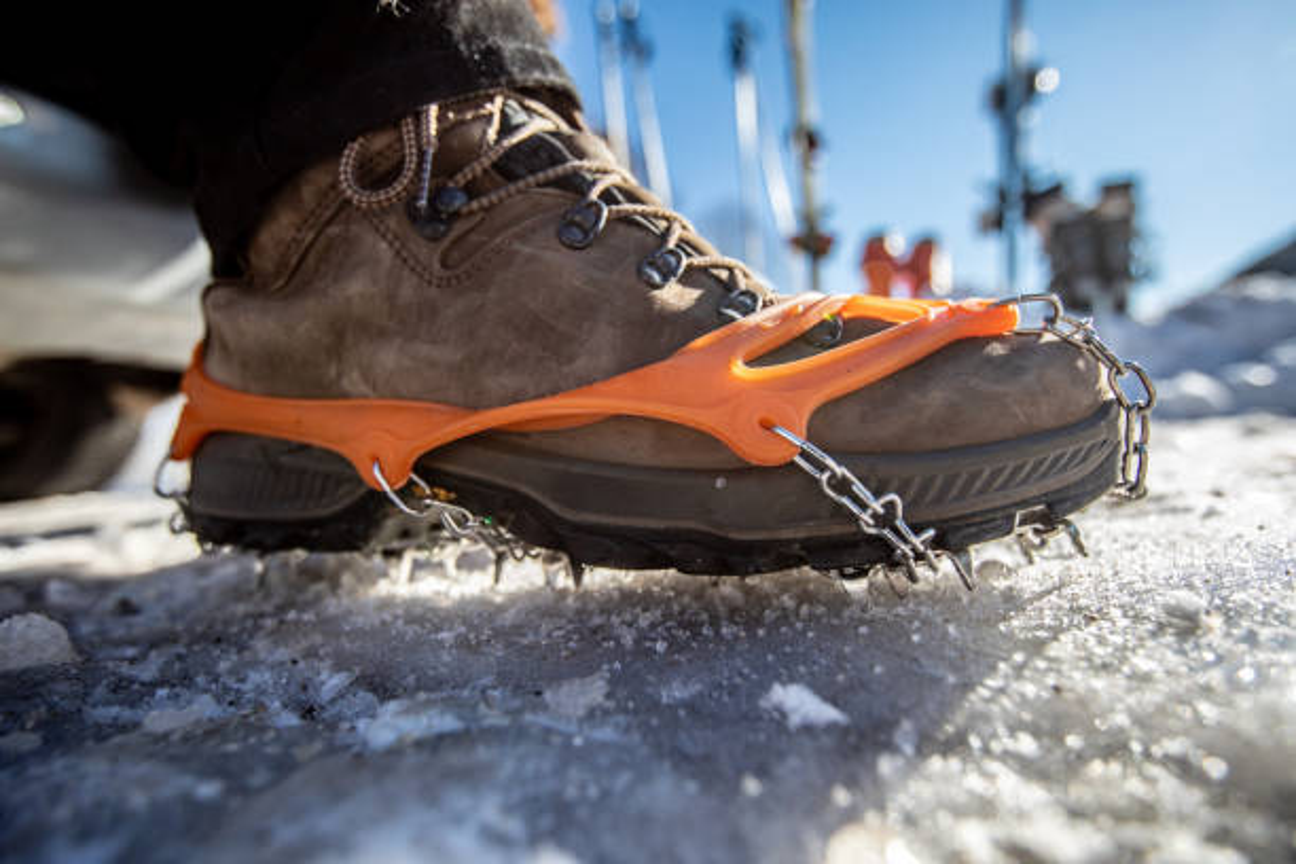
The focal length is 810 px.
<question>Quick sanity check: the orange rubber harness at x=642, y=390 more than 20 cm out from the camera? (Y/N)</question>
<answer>Y</answer>
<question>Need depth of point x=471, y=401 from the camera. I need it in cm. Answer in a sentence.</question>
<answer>The range from the camera to point x=471, y=401 is 26.5 cm.</answer>
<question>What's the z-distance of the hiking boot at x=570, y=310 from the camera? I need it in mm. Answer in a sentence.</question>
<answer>The camera sees the hiking boot at x=570, y=310 at a depth of 259 mm.</answer>
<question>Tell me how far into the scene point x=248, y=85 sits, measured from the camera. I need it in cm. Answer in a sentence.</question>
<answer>The camera is separated from point x=248, y=85 by 28.5 cm.</answer>
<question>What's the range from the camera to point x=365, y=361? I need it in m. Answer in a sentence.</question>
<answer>From the viewpoint of this photo, point x=365, y=361 is 0.279 m away.</answer>
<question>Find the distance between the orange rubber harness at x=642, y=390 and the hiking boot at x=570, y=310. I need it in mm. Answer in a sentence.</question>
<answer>distance from the orange rubber harness at x=642, y=390 to the hiking boot at x=570, y=310 is roughly 38 mm</answer>
